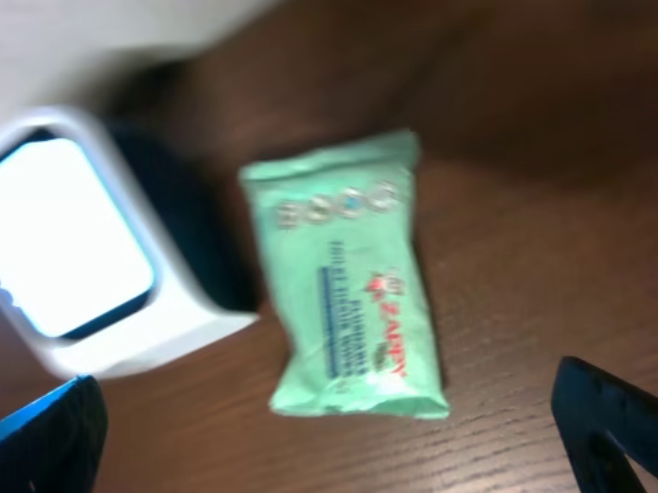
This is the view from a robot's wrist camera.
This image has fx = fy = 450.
Q: How far the fingers are from the green packet?
A. 6.5 cm B. 12.7 cm
A: B
Q: Which way must you shift to be aligned with the white scanner: left or right?
A. left B. right
A: A
Q: Report the distance the white scanner lies ahead of the fingertips along the gripper's heading.
A. 5.2 cm B. 10.2 cm
A: B
